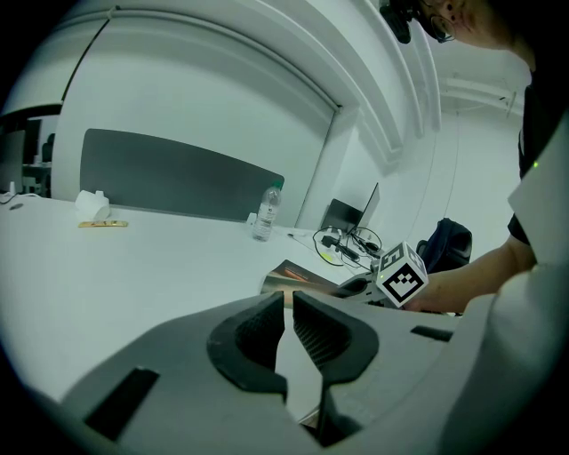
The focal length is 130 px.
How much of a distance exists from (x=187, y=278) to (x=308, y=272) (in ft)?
1.015

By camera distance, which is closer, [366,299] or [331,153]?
[366,299]

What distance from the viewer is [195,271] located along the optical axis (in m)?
0.239

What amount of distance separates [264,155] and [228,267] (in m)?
0.724

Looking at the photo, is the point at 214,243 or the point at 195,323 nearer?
the point at 195,323

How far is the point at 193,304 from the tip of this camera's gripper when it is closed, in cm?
18.5

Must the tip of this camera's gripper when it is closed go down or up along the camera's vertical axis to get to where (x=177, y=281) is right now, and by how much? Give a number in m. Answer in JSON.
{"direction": "down", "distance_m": 0.048}

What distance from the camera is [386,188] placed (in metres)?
1.464

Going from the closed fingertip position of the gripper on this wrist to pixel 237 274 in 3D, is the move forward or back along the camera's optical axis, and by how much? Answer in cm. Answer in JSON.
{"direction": "forward", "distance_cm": 17.5}

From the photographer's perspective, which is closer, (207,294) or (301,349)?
(301,349)

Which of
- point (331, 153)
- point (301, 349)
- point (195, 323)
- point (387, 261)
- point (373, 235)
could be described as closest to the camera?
point (195, 323)

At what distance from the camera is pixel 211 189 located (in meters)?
0.454

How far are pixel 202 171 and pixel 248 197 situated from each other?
209 mm

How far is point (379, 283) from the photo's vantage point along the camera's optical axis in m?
0.177

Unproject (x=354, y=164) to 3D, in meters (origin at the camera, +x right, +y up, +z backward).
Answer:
(0.582, 0.522, -1.012)

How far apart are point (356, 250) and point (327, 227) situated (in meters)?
0.270

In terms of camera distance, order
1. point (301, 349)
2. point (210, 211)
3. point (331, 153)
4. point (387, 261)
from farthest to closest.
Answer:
1. point (331, 153)
2. point (210, 211)
3. point (387, 261)
4. point (301, 349)

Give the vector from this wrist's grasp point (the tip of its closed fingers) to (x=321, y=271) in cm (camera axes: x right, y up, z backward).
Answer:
(10.9, -9.5, -31.0)

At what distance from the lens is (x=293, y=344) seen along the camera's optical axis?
6.76 inches

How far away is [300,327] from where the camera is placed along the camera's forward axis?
3.44 inches

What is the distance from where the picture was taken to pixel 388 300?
0.591 ft

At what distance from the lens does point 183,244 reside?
29.7cm

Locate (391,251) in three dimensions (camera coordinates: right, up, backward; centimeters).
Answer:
(20.1, -4.7, -21.4)

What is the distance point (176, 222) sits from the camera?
376mm

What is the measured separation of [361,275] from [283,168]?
2.675ft

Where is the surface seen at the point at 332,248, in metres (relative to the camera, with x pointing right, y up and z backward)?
(0.189, -0.089, -0.516)

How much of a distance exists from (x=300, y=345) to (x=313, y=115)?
3.999ft
